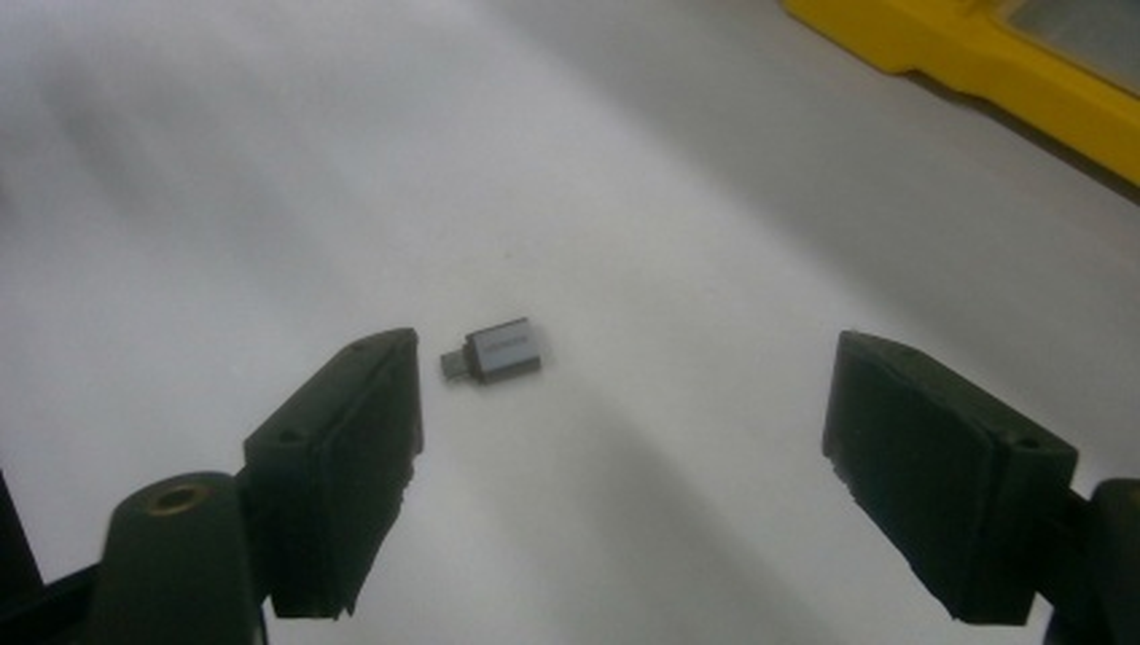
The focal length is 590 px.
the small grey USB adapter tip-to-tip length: 2.6 centimetres
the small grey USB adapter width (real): 1.3 centimetres
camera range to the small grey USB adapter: 15.8 centimetres
